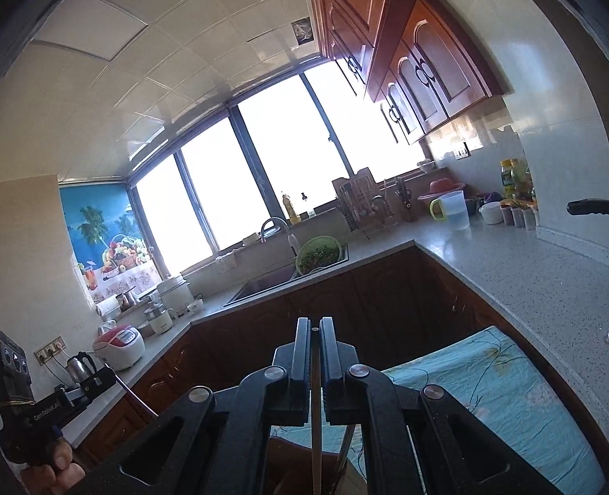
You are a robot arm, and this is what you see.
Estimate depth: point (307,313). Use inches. 47.5 in
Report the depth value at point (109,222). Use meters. 1.582 m
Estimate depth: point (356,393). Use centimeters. 6.8 cm
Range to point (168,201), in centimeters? 192.8 cm
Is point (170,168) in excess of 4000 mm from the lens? no
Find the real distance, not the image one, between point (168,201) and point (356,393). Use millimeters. 2284 mm
